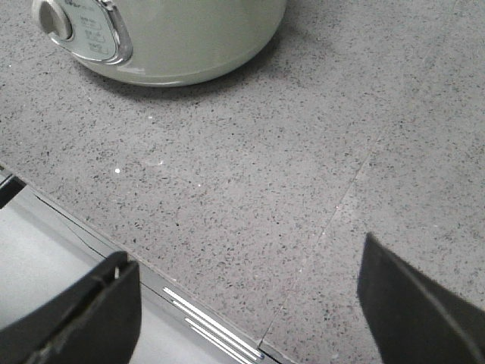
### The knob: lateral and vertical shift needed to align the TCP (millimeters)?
Left: 155 millimetres, up: 83 millimetres

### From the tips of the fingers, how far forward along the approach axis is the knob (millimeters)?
Approximately 223 millimetres

